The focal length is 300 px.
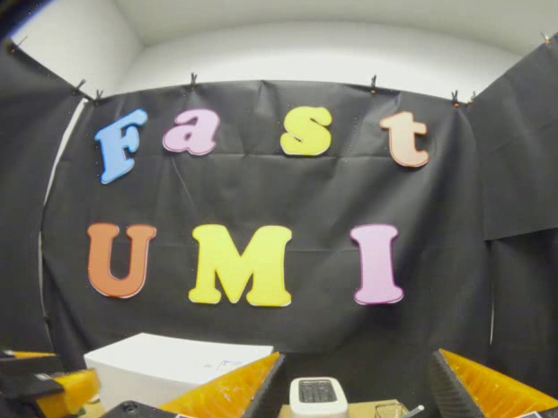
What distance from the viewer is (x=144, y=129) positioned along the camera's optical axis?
1.105m

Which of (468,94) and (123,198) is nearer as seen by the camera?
(123,198)

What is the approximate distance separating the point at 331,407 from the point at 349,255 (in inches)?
23.32

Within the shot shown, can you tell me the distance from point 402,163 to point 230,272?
0.782 metres

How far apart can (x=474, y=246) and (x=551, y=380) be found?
631 millimetres

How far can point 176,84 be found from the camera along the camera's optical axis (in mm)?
1332

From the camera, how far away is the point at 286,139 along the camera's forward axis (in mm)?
1125

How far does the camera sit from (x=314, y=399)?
1.663ft

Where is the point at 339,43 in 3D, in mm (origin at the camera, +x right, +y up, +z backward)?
(292, 1195, -1521)

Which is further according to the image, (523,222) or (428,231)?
(428,231)

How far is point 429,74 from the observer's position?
136.7cm

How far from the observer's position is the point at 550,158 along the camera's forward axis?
1.878 feet

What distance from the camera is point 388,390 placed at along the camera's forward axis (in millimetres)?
770

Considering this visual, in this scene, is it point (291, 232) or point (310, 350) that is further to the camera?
point (291, 232)

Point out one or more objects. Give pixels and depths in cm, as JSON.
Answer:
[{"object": "toaster", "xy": [319, 414], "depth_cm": 43.9}, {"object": "microwave", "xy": [164, 368], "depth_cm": 52.4}]

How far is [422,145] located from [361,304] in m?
0.765

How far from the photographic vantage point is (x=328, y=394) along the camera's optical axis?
53.0 centimetres

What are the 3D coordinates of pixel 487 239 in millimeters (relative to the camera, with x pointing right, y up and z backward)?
(763, -113, -864)
